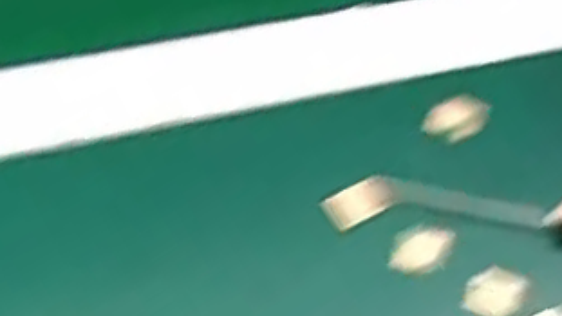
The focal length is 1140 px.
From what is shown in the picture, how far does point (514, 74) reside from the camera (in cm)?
45.6

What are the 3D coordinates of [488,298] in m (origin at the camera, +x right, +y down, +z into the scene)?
(0.076, 0.052, 0.421)

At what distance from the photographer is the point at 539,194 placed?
1.508 ft

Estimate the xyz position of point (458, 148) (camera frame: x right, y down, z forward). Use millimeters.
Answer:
(72, -4, 467)

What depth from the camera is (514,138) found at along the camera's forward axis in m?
0.460

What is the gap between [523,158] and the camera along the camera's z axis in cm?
46.1

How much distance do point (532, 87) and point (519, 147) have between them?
0.024m

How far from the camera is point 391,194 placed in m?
0.440

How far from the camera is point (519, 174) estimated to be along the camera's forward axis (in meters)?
0.462

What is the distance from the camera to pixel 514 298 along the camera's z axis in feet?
1.377

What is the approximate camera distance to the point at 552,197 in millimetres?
457

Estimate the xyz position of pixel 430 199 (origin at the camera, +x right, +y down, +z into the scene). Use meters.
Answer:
(0.058, 0.016, 0.441)

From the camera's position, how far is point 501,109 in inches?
18.09
